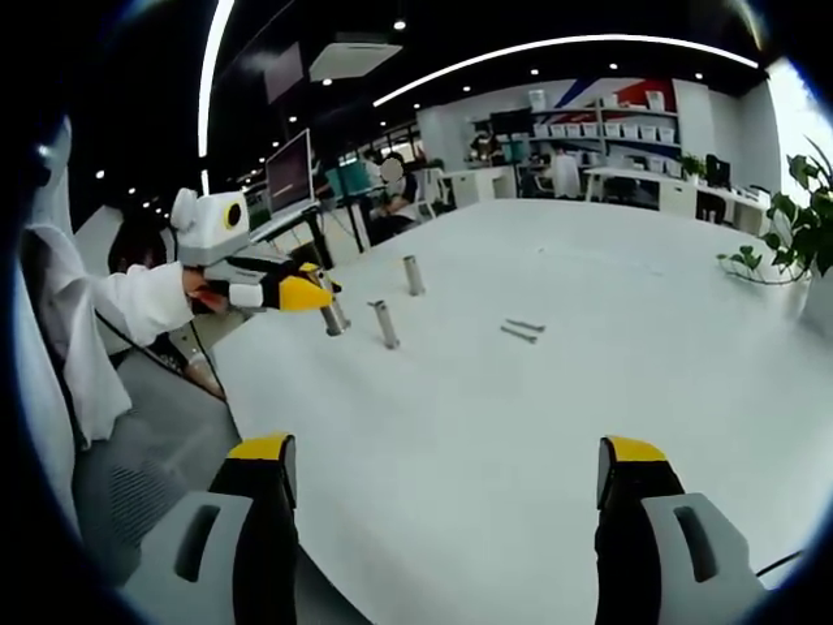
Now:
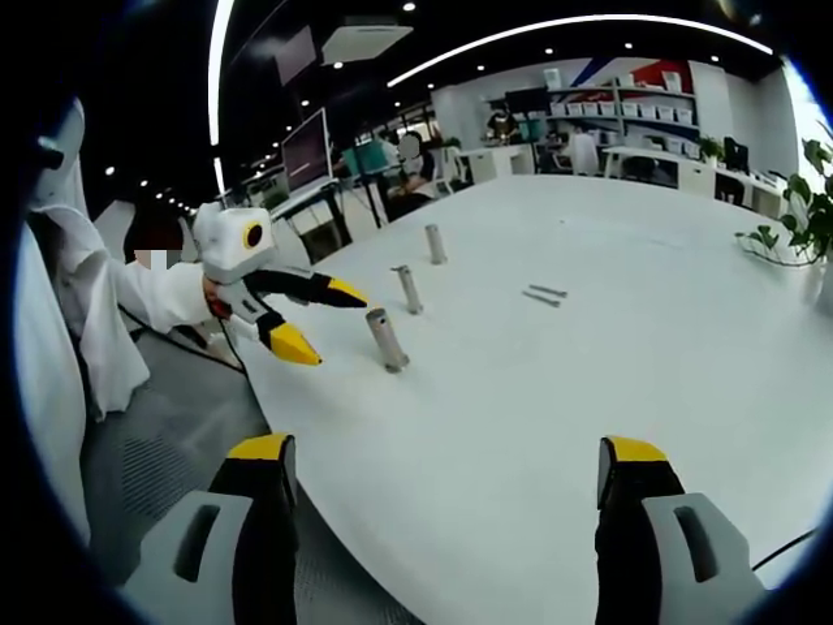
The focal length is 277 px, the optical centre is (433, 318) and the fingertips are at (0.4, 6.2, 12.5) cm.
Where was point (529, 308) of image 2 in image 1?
[507, 343]
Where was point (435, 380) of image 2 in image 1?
[414, 411]
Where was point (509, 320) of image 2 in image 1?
[486, 356]
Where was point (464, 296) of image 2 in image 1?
[441, 330]
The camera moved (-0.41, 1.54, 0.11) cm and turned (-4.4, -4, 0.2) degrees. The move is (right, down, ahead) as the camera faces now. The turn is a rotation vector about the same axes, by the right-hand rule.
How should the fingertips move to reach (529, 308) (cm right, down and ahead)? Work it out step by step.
In image 1: (507, 343)
Lens distortion: too large to triangulate
Depth by eye: about 30.1 cm
Right of the camera: about 10.9 cm
Down from the camera: about -1.2 cm
From the fingertips = (right, down, depth) - fingertips = (10.9, -1.2, 30.1) - (0.4, 6.2, 12.5) = (10.5, -7.4, 17.6) cm
Between the fingers? no
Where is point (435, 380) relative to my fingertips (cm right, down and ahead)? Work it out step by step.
In image 1: (414, 411)
Lens distortion: too large to triangulate
Depth by eye: about 25.0 cm
Right of the camera = (x - centre x) * depth / focal length = (435 - 433) * 25.0 / 277 = 0.2 cm
Down from the camera = (y - centre y) * depth / focal length = (380 - 318) * 25.0 / 277 = 5.6 cm
From the fingertips = (right, down, depth) - fingertips = (0.2, 5.6, 25.0) - (0.4, 6.2, 12.5) = (-0.2, -0.6, 12.5) cm
Between the fingers? no
